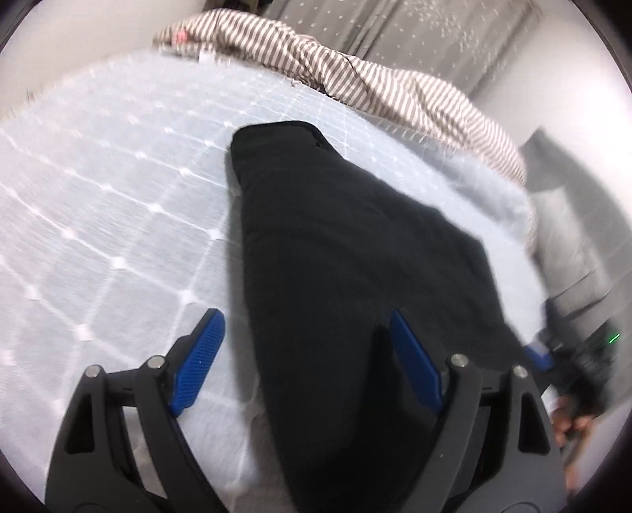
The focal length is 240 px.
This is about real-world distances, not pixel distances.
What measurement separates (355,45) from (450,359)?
2203 mm

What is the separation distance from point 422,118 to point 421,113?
22mm

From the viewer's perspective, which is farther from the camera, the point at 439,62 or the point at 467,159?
the point at 439,62

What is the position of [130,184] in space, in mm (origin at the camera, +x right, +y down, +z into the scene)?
(-181, -69, 197)

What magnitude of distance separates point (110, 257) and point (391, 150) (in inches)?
24.27

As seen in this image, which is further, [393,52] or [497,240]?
[393,52]

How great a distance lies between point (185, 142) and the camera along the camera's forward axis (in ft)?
0.867

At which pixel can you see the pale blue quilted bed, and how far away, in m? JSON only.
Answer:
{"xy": [103, 205], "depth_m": 0.170}

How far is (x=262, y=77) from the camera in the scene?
0.529 meters

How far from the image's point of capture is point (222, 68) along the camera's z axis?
0.497 metres

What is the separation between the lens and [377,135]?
0.596 m

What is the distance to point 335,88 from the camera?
61.7cm

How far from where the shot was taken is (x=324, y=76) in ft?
1.951

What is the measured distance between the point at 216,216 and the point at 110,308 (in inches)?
5.10

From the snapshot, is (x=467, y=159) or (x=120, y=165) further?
(x=467, y=159)

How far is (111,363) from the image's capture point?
113 mm

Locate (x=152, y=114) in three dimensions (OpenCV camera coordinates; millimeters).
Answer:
(-232, -206, 271)

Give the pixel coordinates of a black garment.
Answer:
(340,276)

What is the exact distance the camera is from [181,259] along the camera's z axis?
0.596 ft
